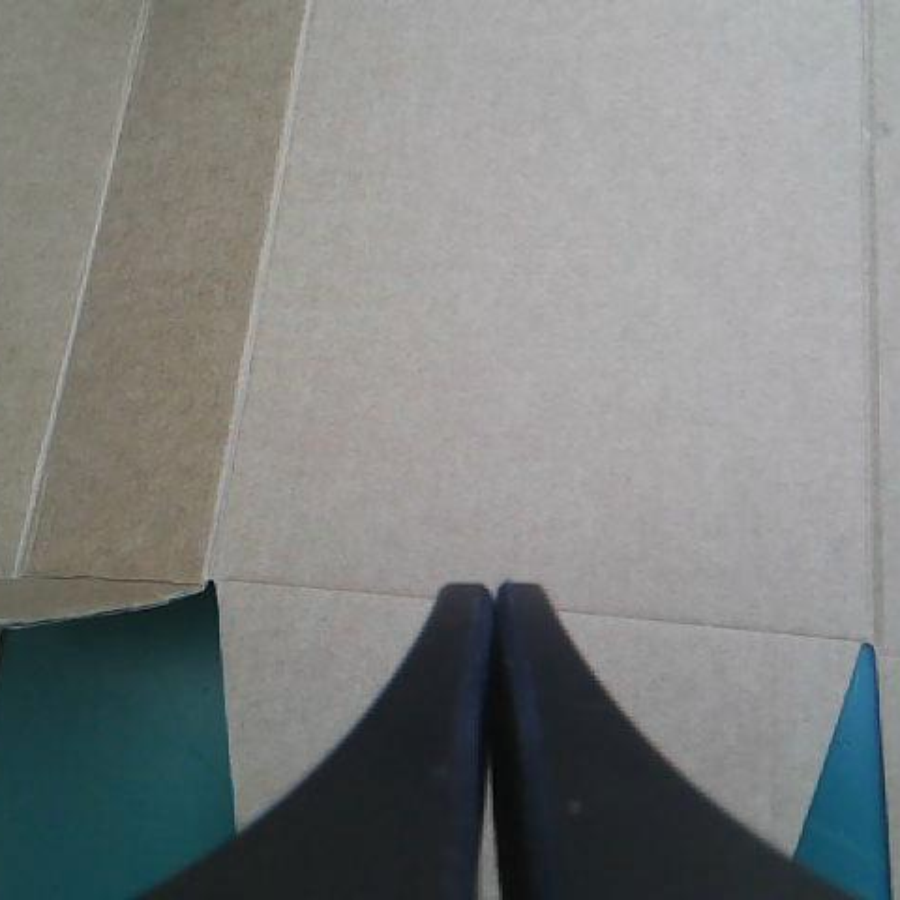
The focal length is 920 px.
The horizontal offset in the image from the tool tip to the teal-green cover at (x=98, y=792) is 12.0 centimetres to the left.
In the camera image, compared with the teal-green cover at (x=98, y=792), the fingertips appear higher.
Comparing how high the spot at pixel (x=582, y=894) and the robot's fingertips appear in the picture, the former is lower.
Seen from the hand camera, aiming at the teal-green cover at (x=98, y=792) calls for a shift down.
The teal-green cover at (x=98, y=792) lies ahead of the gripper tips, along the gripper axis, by 12.4 centimetres.
